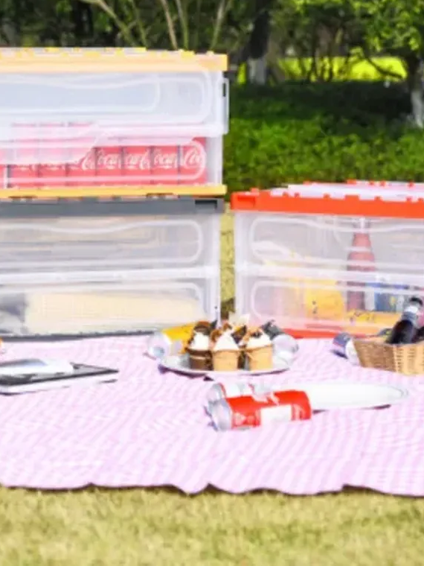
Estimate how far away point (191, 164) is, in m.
9.281
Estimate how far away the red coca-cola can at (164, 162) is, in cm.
923.4
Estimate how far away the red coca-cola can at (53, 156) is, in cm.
910.9
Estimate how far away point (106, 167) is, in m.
9.188
